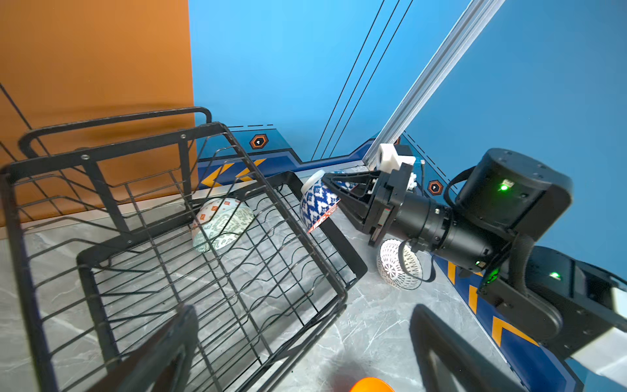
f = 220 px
Taking the diamond bowl at 318,203 as the reference, the surface at 388,337 is farther away by 6 inches.
In the depth comparison of the surface at 274,17 and the surface at 489,210, the closer one is the surface at 489,210.
The picture puts the surface at 450,72 at a depth of 23 inches.
Seen from the camera, the surface at 515,244 lies at a depth of 8 inches.
From the lens, the surface at 304,243 is about 10 inches away.
The camera sees the surface at 312,61 at a depth of 17 inches.
